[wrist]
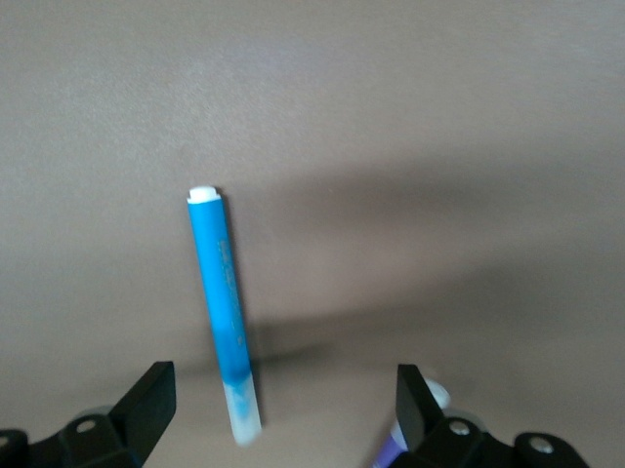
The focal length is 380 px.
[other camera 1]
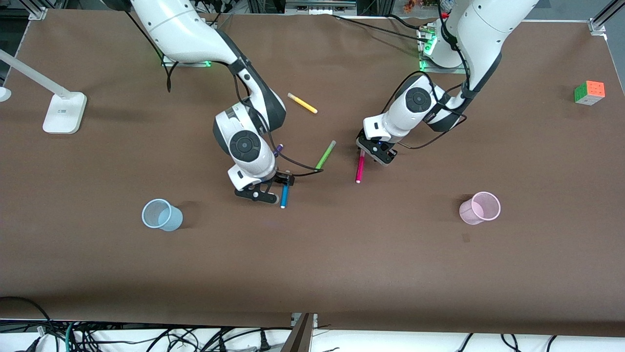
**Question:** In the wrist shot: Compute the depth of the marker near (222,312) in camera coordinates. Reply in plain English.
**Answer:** In camera coordinates, the marker near (222,312) has a depth of 184 millimetres.

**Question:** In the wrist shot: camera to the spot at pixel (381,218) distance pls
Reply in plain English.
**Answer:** The camera sees the spot at pixel (381,218) at a depth of 182 millimetres.

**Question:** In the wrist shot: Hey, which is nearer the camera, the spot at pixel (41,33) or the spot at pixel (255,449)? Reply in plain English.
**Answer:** Comparing the spot at pixel (41,33) and the spot at pixel (255,449), the smaller distance from the camera belongs to the spot at pixel (41,33).

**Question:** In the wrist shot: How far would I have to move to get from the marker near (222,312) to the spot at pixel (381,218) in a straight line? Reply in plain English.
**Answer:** The marker near (222,312) and the spot at pixel (381,218) sit about 89 millimetres from each other.

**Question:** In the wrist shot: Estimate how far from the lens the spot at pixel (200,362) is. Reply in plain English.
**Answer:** The spot at pixel (200,362) sits 202 millimetres from the camera.

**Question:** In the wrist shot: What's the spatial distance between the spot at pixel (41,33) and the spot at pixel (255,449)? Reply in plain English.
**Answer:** As the crow flies, the spot at pixel (41,33) to the spot at pixel (255,449) is 235 millimetres.

